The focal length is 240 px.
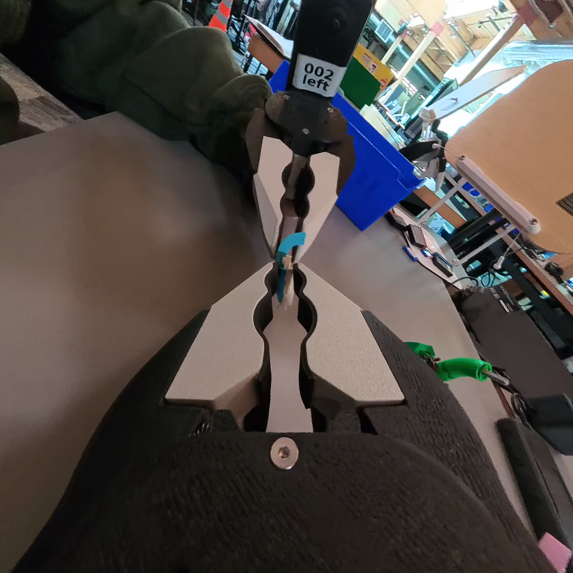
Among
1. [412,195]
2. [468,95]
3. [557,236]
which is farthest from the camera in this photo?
[468,95]

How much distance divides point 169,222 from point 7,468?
0.162 m

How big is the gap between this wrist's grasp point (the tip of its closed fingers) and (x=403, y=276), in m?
0.318

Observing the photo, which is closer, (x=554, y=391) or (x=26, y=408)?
(x=26, y=408)

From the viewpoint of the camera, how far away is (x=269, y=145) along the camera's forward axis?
18.6 centimetres

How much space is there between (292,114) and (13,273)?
213mm

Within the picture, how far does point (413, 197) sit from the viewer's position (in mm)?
727

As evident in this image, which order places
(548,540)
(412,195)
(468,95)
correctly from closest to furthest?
1. (548,540)
2. (412,195)
3. (468,95)

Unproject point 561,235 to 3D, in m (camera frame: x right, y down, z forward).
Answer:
(0.466, -0.087, 0.408)

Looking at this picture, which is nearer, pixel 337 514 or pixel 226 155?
pixel 337 514

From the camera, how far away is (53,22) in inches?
8.28

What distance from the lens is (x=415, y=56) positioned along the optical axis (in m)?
4.891

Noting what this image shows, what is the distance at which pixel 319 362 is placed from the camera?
0.075 meters

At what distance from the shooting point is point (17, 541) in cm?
8.2

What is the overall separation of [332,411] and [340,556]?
3.3 centimetres

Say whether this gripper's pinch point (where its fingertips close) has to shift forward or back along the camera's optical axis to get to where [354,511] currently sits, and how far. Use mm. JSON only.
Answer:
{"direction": "back", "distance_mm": 111}

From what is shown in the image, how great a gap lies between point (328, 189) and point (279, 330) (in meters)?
0.116

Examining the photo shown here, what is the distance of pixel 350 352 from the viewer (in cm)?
7.8

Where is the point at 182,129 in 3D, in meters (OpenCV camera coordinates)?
(-0.119, -0.179, 0.275)

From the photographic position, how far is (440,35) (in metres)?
4.749

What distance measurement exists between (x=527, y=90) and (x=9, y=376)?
32.13 inches

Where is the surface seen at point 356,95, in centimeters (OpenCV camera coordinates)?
(27.9, -76.0, 95.6)

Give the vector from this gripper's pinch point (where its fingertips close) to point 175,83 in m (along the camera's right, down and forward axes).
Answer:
(-0.111, -0.190, 0.088)

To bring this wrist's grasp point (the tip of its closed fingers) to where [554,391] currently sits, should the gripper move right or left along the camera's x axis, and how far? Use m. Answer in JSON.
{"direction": "right", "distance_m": 0.425}

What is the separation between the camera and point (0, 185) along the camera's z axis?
5.65 inches

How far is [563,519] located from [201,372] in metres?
0.366

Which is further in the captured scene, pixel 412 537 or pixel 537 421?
pixel 537 421
